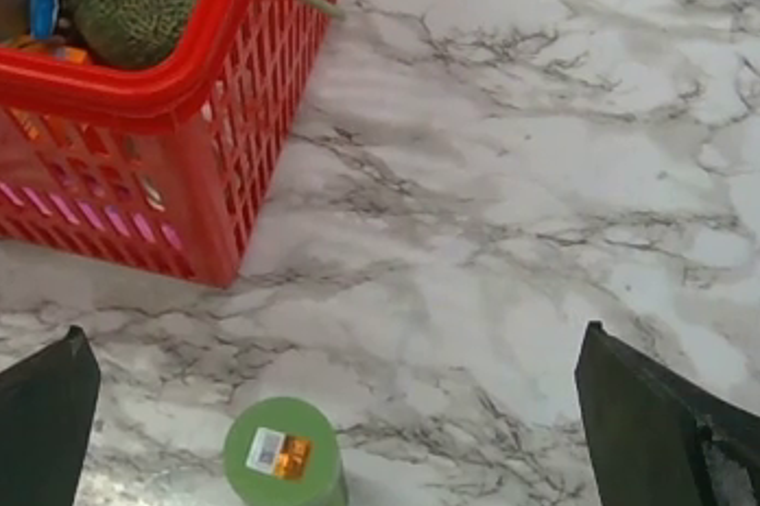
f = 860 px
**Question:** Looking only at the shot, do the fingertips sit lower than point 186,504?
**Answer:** No.

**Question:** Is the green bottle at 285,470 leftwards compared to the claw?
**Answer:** Yes.

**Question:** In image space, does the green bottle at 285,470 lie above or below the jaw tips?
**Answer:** Below.

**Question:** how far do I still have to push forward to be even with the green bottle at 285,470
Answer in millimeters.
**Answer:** 80mm.

